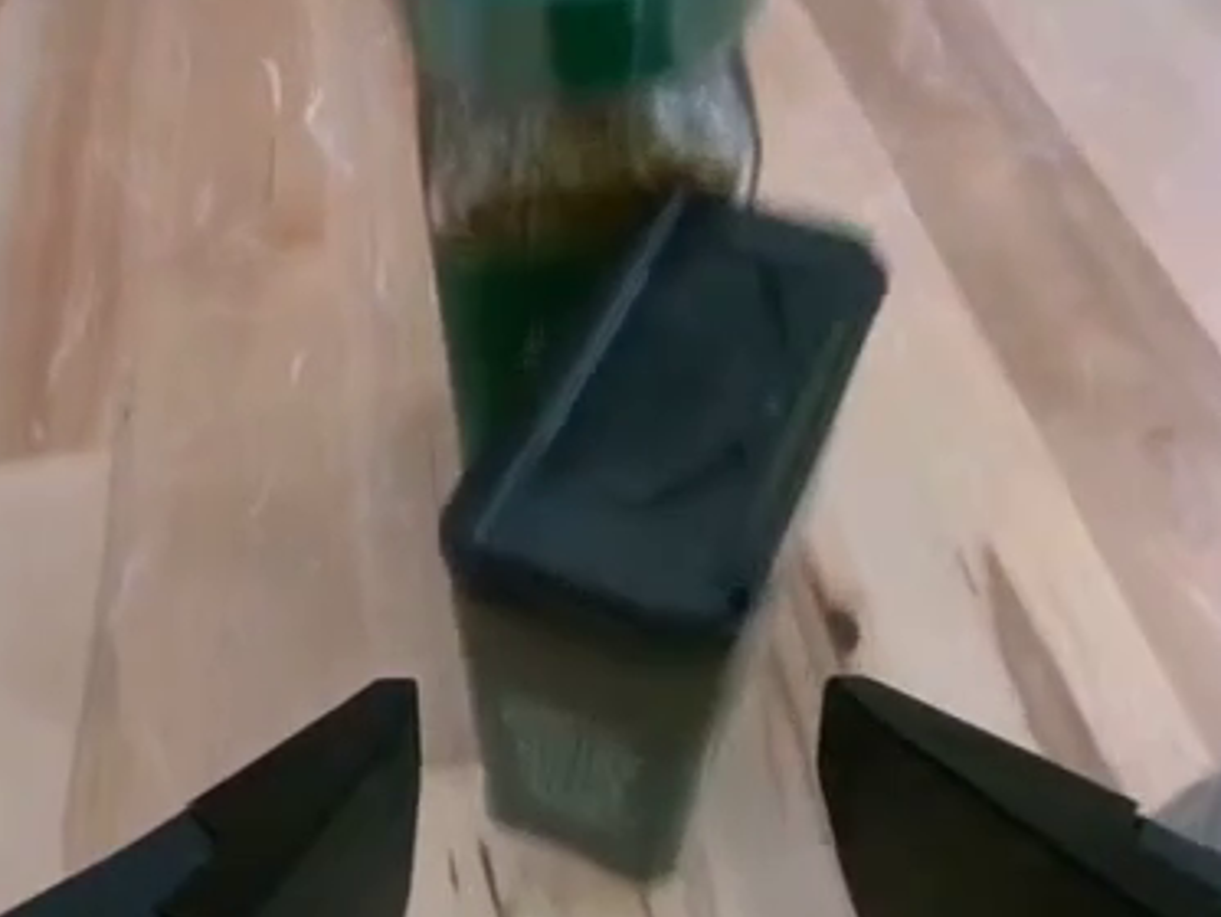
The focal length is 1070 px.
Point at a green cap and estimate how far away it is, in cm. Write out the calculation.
Position in the image: (538, 24)
Edges: (410, 26), (744, 26)
Size in pixels = 744 − 410 = 334 px
Actual size ≈ 3.8 cm
Distance from the camera = focal length × actual size ÷ size in pixels = 1070 × 3.8 ÷ 334 = 12.2 cm
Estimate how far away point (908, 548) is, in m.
0.192
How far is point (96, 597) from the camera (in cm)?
19.7
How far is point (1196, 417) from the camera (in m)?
0.204
